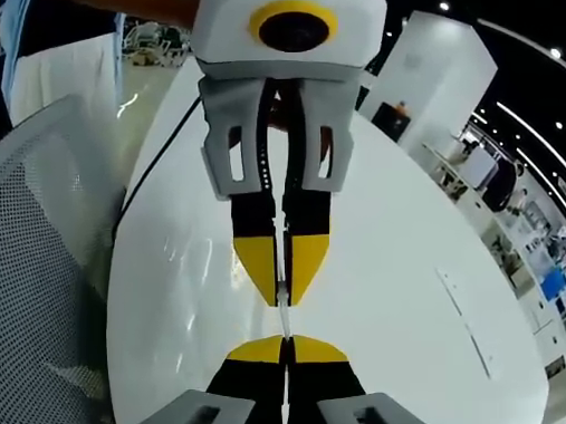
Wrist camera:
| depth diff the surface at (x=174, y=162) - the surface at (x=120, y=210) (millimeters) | 97 |
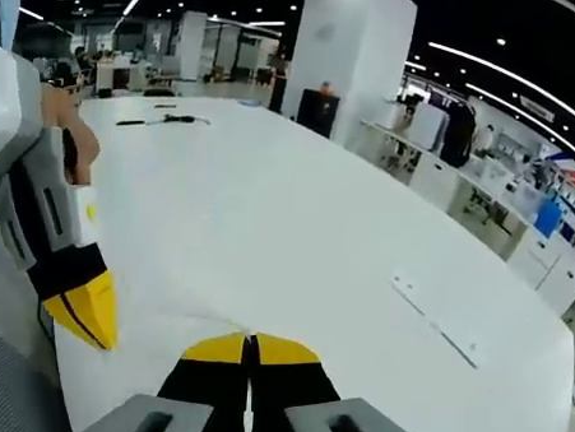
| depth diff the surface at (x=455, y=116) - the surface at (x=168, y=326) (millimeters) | 1684 |
